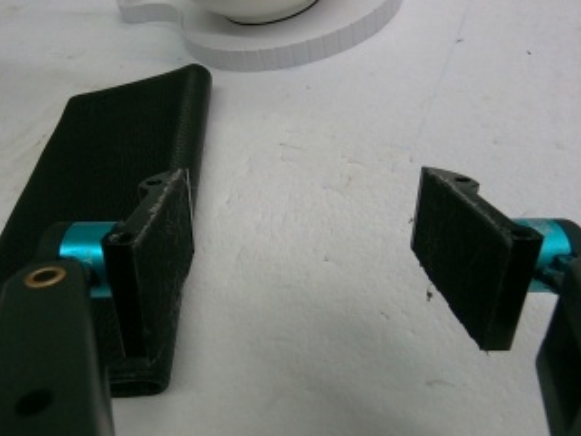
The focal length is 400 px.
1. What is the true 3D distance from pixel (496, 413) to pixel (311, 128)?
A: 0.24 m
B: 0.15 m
B
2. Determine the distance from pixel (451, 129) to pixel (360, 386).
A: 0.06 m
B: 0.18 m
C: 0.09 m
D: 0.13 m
D
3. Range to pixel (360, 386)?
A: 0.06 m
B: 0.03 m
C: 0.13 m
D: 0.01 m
C
